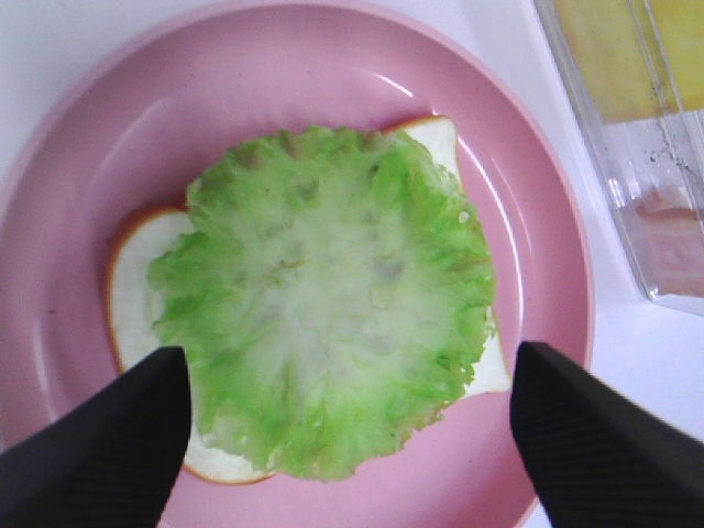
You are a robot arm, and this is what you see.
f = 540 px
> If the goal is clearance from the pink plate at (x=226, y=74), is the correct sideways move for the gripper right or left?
right
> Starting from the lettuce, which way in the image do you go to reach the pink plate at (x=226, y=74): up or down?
up
